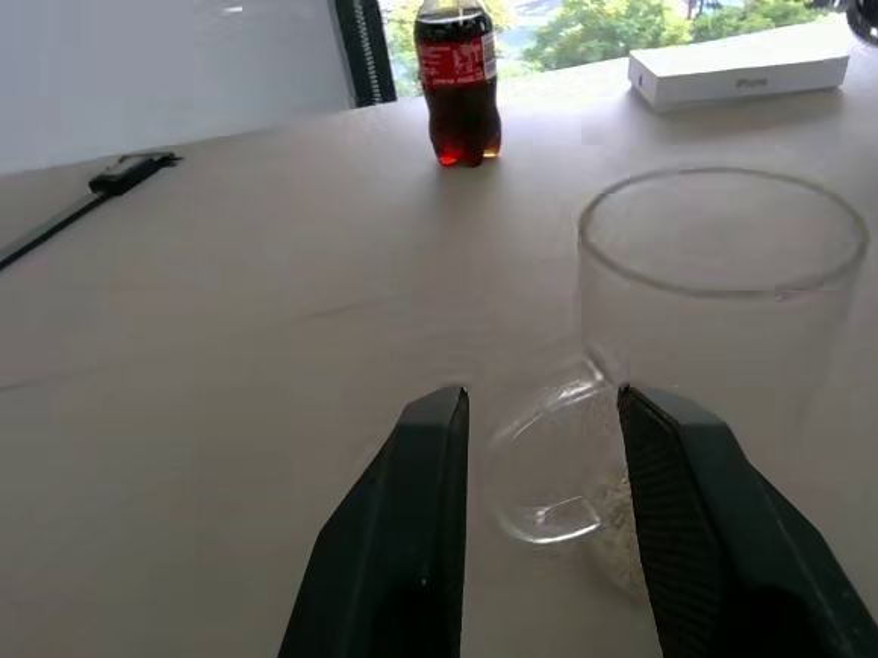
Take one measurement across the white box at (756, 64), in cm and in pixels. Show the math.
True span ≈ 19.0 cm
Opposite edges: (633, 85), (848, 50)
Span in the image = √((848 − 633)² + (85 − 50)²) = 218 px
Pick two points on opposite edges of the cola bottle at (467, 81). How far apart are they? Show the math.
True span ≈ 5.6 cm
Opposite edges: (421, 85), (495, 79)
Span in the image = √((495 − 421)² + (85 − 79)²) = 74 px
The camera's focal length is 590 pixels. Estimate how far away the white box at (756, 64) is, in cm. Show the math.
Distance from the camera = focal length × true span / span in the image = 590 × 19.0 / 218 = 51.4 cm
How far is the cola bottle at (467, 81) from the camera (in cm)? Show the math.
Distance from the camera = focal length × true span / span in the image = 590 × 5.6 / 74 = 44.6 cm
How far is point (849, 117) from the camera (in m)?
0.474
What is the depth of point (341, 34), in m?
0.796
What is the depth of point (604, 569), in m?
0.177
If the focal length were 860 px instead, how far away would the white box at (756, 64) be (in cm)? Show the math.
Distance from the camera = focal length × true span / span in the image = 860 × 19.0 / 218 = 75.0 cm
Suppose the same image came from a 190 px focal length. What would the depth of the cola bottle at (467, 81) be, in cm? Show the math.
Distance from the camera = focal length × true span / span in the image = 190 × 5.6 / 74 = 14.4 cm
